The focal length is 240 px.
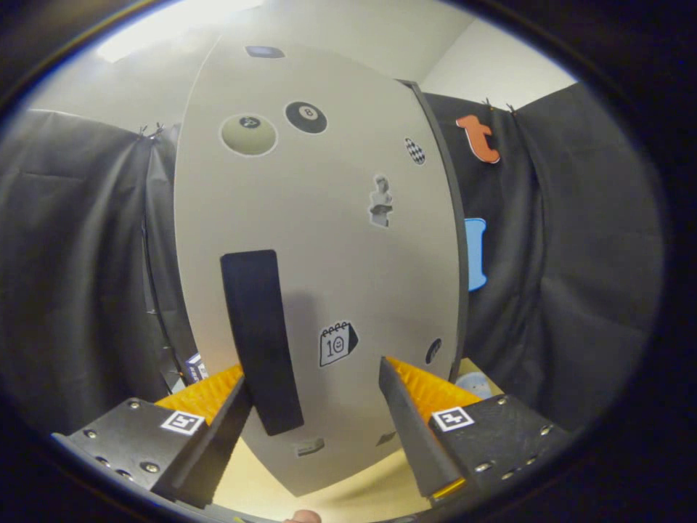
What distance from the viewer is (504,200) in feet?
2.930

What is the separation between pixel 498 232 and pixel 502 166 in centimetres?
37.3

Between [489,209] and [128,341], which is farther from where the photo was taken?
[489,209]

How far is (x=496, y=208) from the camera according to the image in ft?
2.946

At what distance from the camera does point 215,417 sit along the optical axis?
7.2cm

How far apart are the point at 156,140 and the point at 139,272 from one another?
2.111 feet

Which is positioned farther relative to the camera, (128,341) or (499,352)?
(499,352)

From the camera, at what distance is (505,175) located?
872mm

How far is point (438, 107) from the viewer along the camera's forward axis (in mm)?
819

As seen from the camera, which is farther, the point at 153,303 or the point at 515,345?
the point at 515,345

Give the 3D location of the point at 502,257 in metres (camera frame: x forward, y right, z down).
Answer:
(0.923, 0.702, -0.029)

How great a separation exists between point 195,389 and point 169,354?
97.4 cm

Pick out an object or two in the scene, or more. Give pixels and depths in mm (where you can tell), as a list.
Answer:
- small box (194, 368): 504 mm
- white cabinet door (316, 240)
- light wooden tabletop (353, 494)

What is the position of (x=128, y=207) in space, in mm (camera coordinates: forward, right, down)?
(577, -801, -248)

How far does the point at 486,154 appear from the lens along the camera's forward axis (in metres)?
0.860

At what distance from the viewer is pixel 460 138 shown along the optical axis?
2.763ft

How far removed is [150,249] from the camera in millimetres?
683

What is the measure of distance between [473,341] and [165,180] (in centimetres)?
159.8
